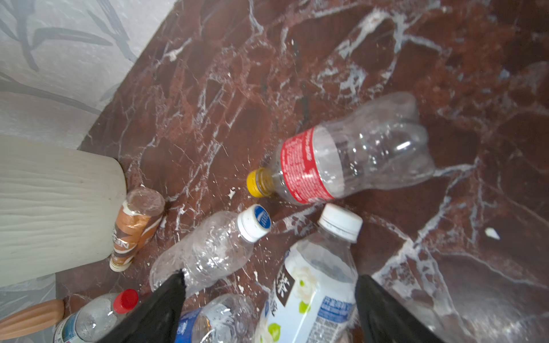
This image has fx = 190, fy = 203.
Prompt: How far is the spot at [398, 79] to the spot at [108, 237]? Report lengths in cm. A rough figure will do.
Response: 52

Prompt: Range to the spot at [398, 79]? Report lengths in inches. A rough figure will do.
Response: 7

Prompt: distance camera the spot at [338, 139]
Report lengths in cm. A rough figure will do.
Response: 14

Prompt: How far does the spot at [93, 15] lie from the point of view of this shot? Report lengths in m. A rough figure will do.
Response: 0.38

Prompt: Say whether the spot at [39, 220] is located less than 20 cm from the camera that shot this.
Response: nope

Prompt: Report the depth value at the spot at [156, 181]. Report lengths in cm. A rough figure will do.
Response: 36

